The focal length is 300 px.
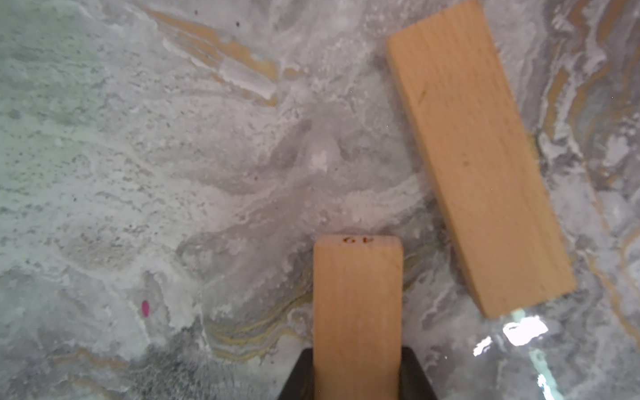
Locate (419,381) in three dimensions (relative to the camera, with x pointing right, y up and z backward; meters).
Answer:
(0.026, -0.044, -0.076)

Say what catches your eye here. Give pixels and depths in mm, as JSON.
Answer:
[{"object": "loose wood block", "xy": [476, 155], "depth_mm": 73}]

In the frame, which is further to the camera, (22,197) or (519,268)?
(22,197)

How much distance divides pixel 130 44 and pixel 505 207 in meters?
0.125

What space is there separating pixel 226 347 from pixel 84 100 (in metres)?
0.092

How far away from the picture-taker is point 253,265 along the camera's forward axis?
0.341 ft

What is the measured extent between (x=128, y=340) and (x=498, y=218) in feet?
0.423

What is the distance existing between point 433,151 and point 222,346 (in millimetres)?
92

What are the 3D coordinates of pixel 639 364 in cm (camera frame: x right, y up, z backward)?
(9.7, -4.7, -8.1)

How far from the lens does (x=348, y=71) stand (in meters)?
0.092

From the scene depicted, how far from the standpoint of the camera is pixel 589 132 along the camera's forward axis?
7.8 cm

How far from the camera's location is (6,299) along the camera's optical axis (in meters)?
0.125

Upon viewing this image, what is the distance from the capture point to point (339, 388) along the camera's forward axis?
84 millimetres

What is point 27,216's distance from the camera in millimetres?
120

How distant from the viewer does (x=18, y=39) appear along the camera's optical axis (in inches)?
4.52

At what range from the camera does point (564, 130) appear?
8.0cm

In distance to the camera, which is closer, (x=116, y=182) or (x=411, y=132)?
(x=411, y=132)

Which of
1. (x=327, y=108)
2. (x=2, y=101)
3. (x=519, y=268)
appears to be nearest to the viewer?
(x=519, y=268)
